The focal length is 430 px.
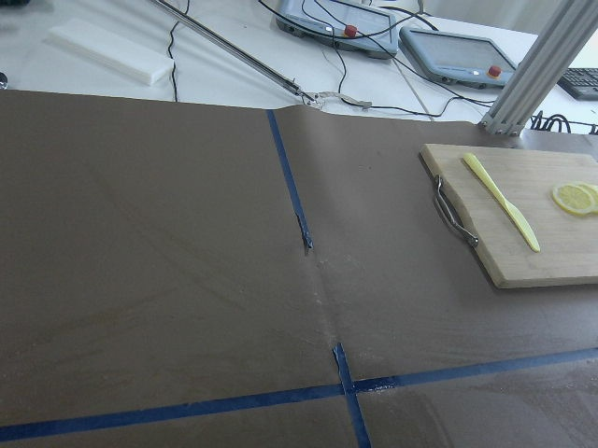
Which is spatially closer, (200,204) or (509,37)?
(200,204)

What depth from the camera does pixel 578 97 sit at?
3.881ft

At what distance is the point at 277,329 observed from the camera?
39.6 cm

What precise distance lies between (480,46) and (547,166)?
2.154 feet

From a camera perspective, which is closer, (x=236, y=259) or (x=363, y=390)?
(x=363, y=390)

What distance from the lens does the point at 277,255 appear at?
1.483 feet

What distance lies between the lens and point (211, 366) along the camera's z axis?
360 mm

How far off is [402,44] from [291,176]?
2.499ft

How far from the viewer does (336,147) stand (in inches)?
23.48

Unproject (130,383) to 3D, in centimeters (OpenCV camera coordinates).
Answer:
(-13.1, 12.1, 33.6)

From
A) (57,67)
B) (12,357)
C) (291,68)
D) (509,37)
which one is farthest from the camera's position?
(509,37)

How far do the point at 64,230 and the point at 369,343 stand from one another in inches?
12.12

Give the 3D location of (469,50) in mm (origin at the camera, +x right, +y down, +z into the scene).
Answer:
(445, -460, 1136)

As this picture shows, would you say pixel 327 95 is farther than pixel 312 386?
Yes

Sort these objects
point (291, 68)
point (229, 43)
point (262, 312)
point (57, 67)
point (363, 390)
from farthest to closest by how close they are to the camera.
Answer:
1. point (291, 68)
2. point (229, 43)
3. point (57, 67)
4. point (262, 312)
5. point (363, 390)

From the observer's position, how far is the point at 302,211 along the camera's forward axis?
0.502 m

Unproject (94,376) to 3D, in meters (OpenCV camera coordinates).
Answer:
(-0.157, 0.115, 0.333)

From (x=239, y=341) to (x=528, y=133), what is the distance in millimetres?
634

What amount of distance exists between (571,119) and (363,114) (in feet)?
1.950

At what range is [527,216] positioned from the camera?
57.0cm

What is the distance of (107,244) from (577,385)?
1.586ft

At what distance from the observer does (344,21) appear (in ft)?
3.456

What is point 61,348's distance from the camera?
0.340 metres
